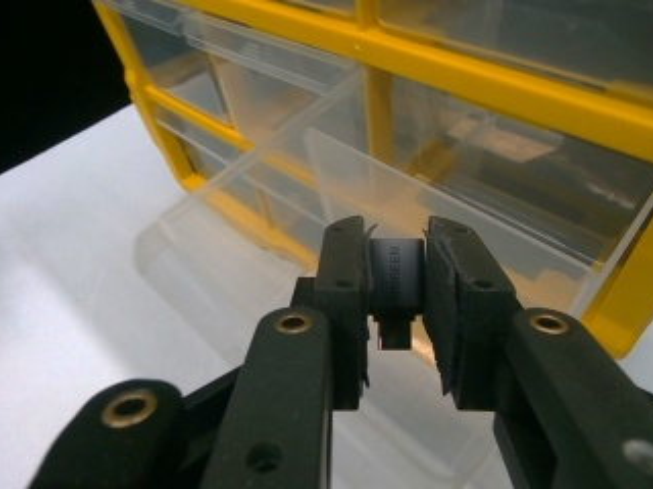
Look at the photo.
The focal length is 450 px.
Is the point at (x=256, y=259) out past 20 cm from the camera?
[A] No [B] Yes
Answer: [B]
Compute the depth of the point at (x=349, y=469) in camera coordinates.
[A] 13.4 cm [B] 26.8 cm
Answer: [B]
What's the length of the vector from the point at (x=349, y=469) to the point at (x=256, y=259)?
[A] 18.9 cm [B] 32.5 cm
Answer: [A]
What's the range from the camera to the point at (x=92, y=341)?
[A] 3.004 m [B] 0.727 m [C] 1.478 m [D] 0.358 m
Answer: [D]
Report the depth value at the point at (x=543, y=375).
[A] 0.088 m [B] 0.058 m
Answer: [B]
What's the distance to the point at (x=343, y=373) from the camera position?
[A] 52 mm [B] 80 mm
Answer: [B]
